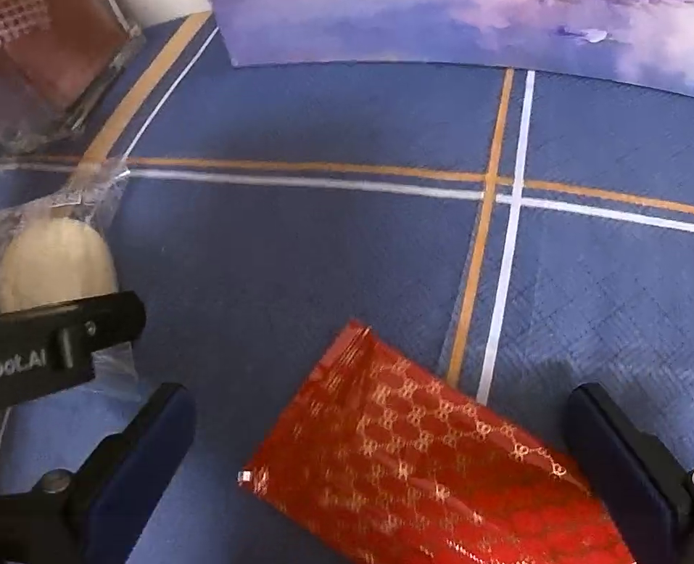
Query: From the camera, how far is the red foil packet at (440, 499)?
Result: It's 102mm away.
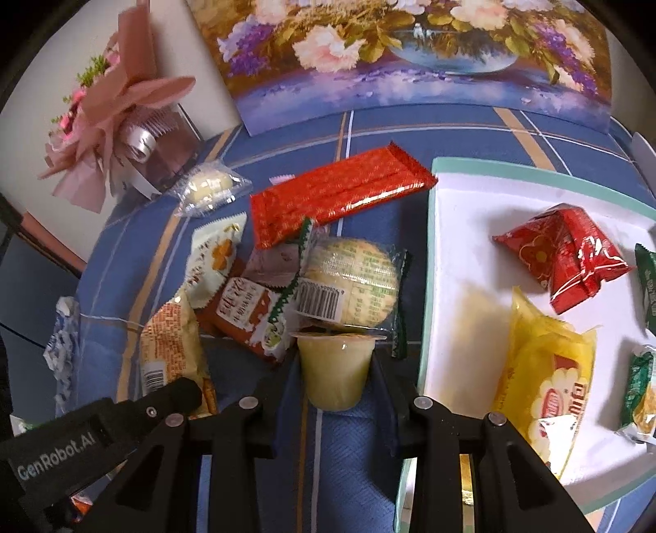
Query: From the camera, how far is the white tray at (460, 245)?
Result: It's 151mm away.
